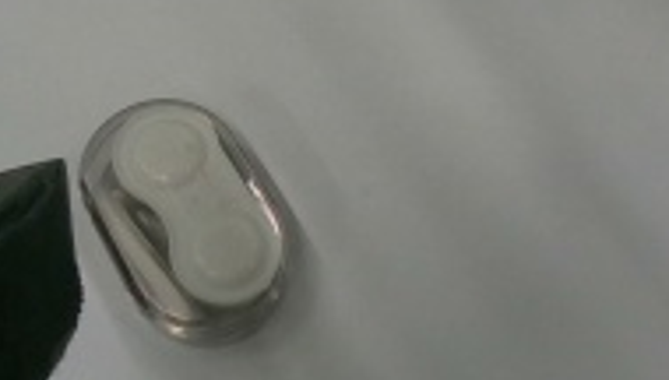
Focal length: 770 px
- Point (473, 209) is how far from the camera?
- approx. 213 mm
- What is the distance between the camera and point (642, 321)?
- approx. 203 mm
- How far apart are point (223, 244) and point (473, 209) in real space, point to point?
- approx. 71 mm
- How far away does point (367, 244) sit from the point where this was shot?
- approx. 207 mm
- Determine the distance from point (350, 321) to point (367, 244).
- approx. 22 mm
- Is point (420, 103) farther from the camera than point (223, 244), or is it the other way around?
- point (420, 103)
- For the log: distance between point (420, 103) and point (385, 237)?
- approx. 43 mm
- Estimate depth: point (385, 237).
- approx. 208 mm
